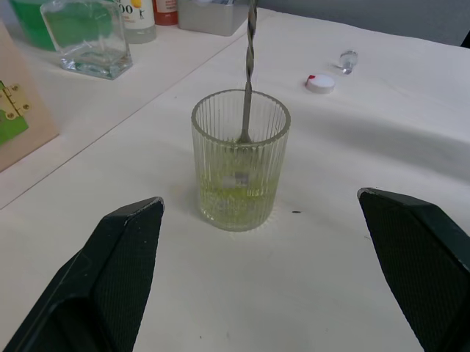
Would someone who claims the stopper lies left of the image centre be mistaken?
Yes
If the robot shifts sideways to the camera's left, does it go toward or away from the stopper?
Away from
